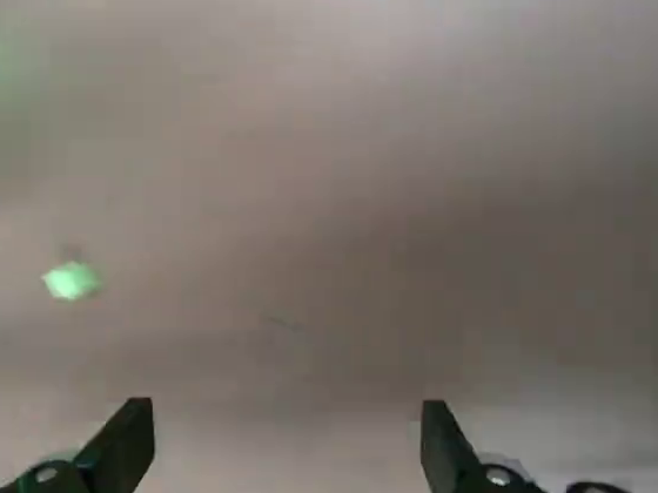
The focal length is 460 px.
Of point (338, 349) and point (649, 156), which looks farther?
point (338, 349)

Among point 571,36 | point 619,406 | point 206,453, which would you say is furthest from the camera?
point 206,453

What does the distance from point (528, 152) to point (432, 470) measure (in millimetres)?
182

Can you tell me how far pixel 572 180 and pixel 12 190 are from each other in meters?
0.413

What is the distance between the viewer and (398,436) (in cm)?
31.7

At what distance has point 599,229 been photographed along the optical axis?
0.246m

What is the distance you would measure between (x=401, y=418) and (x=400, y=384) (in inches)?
1.04

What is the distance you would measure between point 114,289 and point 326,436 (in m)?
0.203

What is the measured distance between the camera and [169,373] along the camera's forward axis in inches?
14.23

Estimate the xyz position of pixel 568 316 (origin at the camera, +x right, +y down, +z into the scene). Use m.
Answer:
(0.137, 0.040, 0.264)

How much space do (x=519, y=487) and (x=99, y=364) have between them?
0.384 m

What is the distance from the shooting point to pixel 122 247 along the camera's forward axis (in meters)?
0.347

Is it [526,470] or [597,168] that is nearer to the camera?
[597,168]

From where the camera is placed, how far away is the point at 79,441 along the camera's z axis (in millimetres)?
417

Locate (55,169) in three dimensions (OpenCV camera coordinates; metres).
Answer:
(-0.214, -0.060, 0.350)

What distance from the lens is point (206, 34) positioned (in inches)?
11.04

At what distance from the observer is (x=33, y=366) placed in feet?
1.369

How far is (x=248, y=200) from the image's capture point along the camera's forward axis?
11.93 inches

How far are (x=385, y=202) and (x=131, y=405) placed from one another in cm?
19.0

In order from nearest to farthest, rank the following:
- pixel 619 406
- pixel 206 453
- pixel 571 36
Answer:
pixel 571 36, pixel 619 406, pixel 206 453

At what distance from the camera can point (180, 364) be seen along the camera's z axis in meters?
0.355

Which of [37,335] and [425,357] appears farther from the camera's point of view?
[37,335]

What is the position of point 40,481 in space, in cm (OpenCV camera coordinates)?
(-6.0, 4.9, 9.1)
